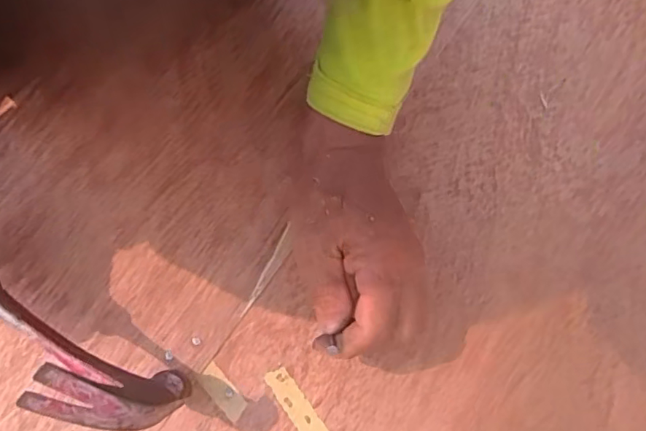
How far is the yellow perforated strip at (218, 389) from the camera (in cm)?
35.8
